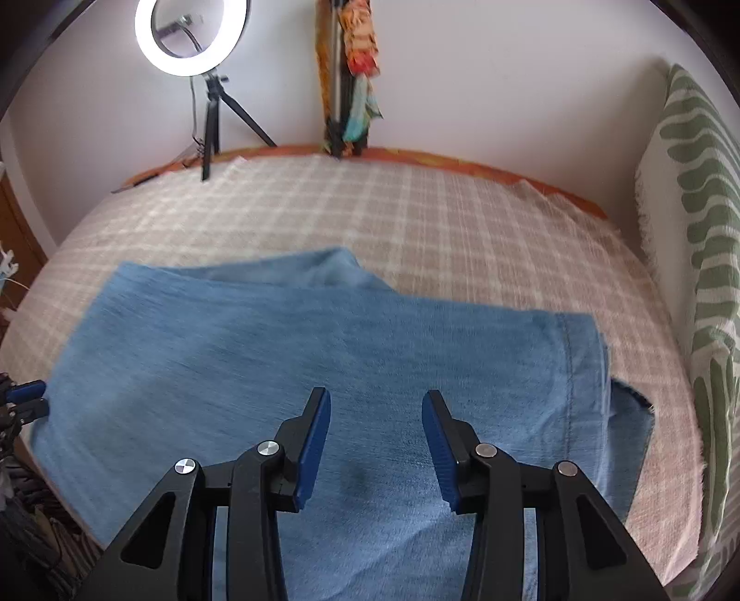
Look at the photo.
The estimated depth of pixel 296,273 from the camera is 22.5 centimetres.
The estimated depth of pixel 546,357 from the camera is 15.1 centimetres.
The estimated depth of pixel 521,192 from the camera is 36.6 centimetres.
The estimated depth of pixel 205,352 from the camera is 18.1 centimetres.
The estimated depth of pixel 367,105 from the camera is 34.0 centimetres.
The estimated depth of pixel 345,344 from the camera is 17.7 centimetres.
